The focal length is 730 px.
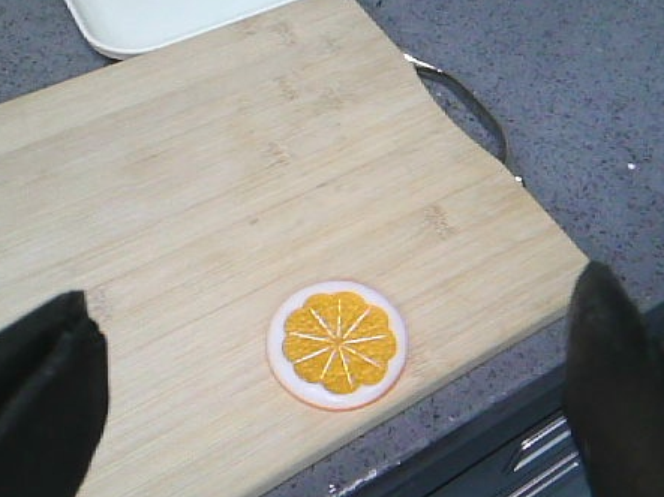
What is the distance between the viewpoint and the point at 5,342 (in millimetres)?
89

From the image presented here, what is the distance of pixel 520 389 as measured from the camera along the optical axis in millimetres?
314

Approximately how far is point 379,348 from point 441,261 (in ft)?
0.171

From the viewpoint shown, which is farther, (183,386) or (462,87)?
(462,87)

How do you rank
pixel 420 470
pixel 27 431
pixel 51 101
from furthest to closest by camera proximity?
pixel 51 101, pixel 420 470, pixel 27 431

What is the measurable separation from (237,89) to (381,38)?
0.089 m

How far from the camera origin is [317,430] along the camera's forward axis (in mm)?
294

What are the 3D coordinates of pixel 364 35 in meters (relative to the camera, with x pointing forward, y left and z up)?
(0.414, -0.019, 0.123)

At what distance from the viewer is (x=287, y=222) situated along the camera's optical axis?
1.131ft

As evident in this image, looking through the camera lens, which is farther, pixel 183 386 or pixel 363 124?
pixel 363 124

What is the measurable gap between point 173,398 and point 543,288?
0.538 ft

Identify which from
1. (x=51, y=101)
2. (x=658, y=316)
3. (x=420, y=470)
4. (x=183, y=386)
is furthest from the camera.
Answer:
(x=51, y=101)

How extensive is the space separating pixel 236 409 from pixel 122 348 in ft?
0.182

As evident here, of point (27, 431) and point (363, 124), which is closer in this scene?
point (27, 431)

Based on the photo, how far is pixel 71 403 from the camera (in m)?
0.097

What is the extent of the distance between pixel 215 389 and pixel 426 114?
0.582ft

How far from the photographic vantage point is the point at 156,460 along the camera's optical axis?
28.9 centimetres

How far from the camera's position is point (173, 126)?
377 millimetres

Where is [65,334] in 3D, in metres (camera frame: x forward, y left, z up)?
(0.096, 0.034, -0.011)

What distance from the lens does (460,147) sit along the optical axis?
1.207 feet

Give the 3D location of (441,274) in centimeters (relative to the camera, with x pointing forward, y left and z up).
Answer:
(32.9, -4.9, -1.2)

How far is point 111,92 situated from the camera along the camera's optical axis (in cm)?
39.0

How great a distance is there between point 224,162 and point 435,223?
10.9cm
